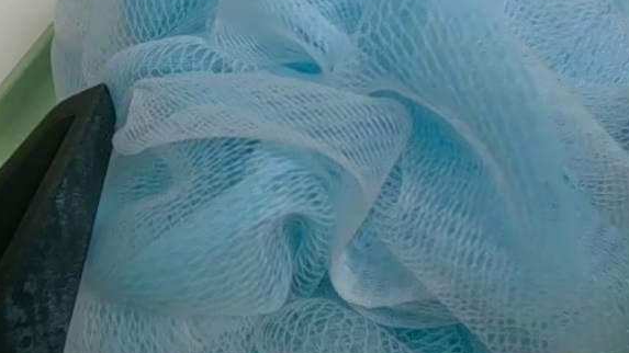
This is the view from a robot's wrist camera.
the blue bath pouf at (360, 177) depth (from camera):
9 cm
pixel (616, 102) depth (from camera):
10 cm
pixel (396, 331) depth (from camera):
11 cm
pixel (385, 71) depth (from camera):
9 cm
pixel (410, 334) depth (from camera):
11 cm
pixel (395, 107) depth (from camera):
10 cm
